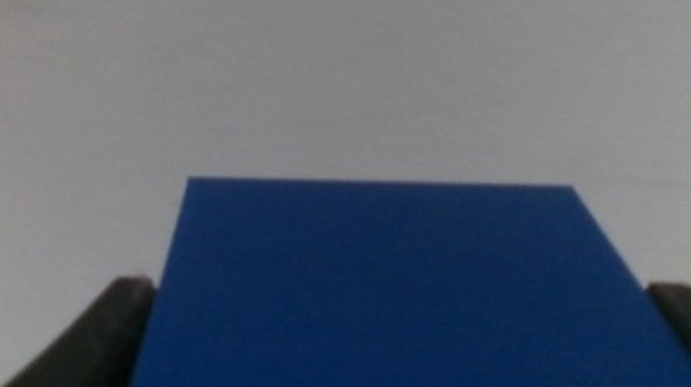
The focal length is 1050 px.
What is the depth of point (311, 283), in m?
0.117
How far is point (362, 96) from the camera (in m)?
0.266
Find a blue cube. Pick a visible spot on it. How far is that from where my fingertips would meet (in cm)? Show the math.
Where the fingertips would meet: pixel (395, 358), depth ≈ 11.9 cm
Blue cube: pixel (411, 346), depth ≈ 10.5 cm
Forward = object depth - fingertip depth = 10.5 - 11.9 = -1.4 cm
Right of the fingertips ≈ 0.1 cm
Down from the fingertips ≈ -0.5 cm
Straight-line distance = √(forward² + right² + down²) = √((-1.4)² + 0.1² + (-0.5)²) = 1.5 cm
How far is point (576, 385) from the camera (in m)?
0.099
